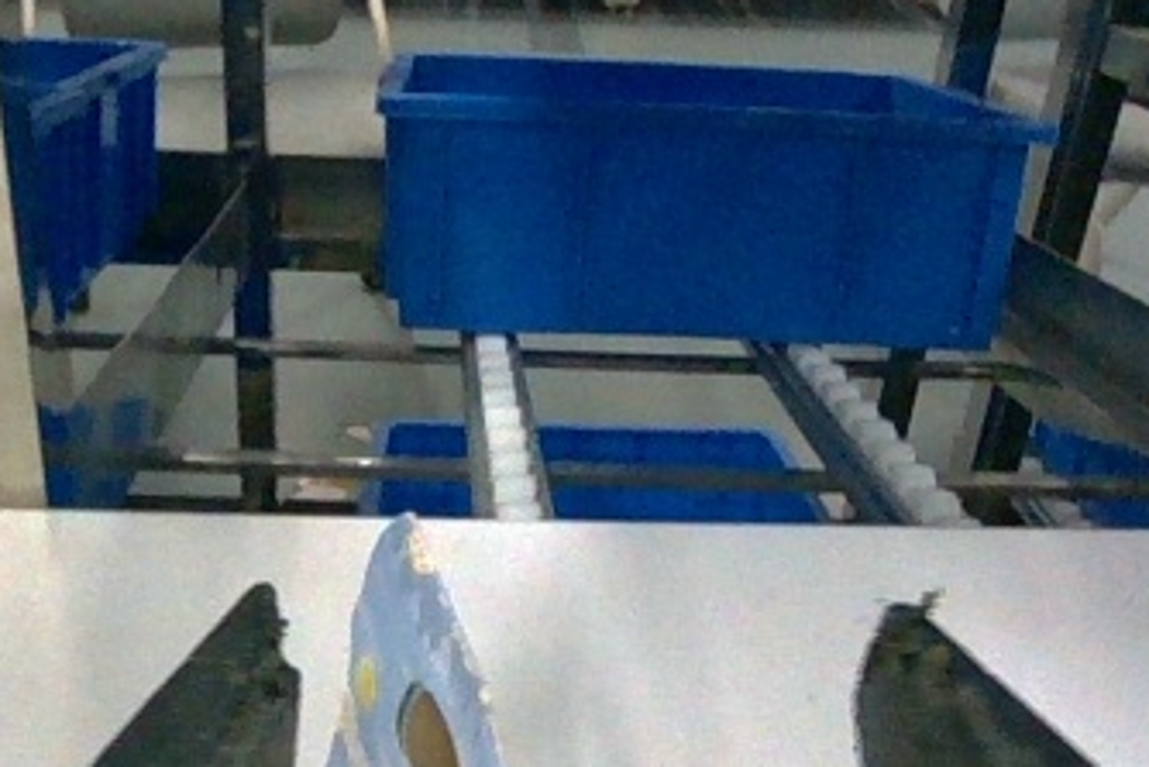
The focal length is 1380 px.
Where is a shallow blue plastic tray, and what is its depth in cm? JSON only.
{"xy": [569, 197], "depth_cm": 95.6}
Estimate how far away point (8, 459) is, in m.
0.565
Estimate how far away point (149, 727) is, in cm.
8.1
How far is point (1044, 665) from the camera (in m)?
0.522
